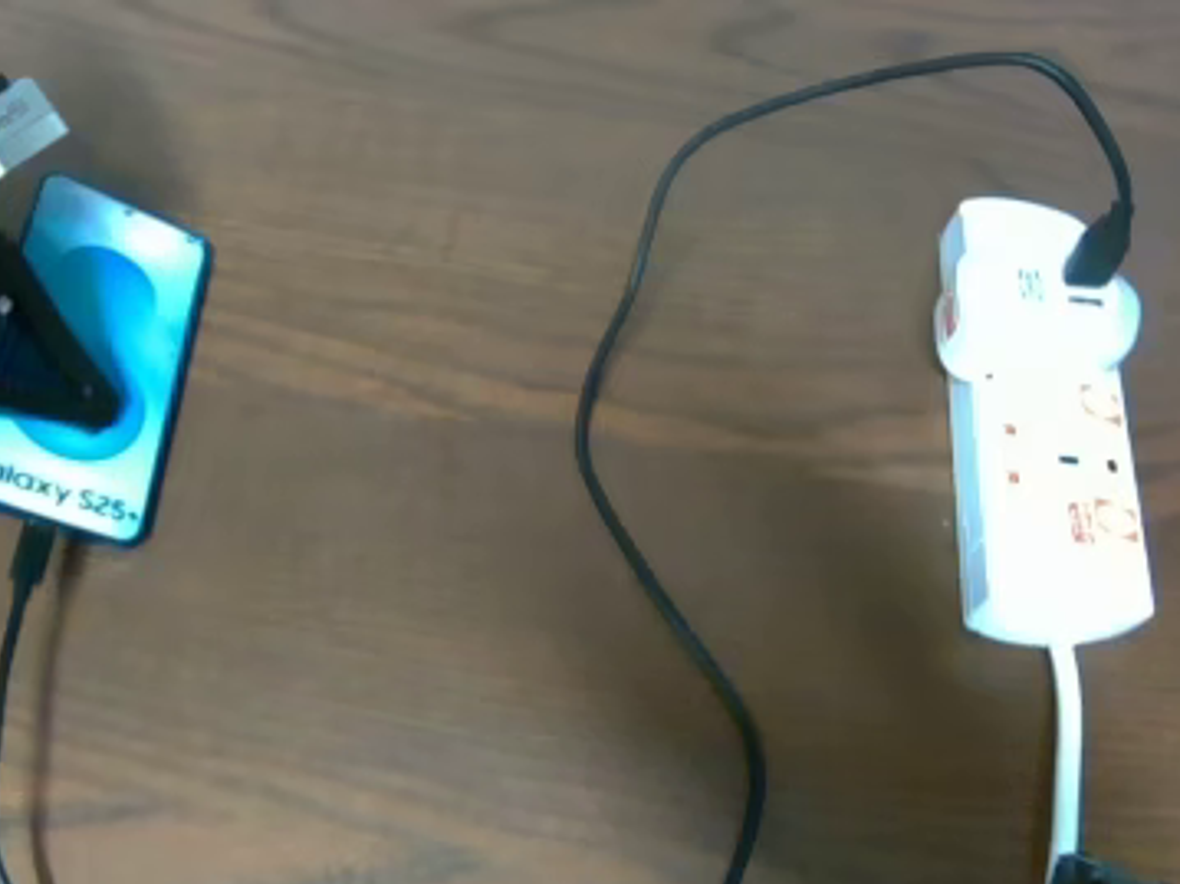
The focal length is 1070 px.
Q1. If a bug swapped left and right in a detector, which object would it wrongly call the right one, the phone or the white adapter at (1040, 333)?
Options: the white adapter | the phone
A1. the phone

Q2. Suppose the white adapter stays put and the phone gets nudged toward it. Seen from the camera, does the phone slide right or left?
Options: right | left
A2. right

